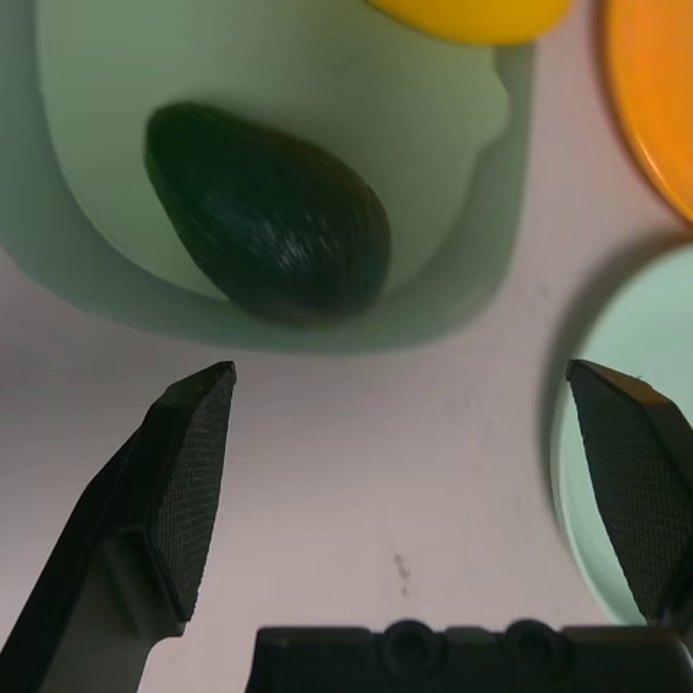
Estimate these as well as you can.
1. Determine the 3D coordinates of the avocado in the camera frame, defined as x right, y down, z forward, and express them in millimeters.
(-24, -39, 179)
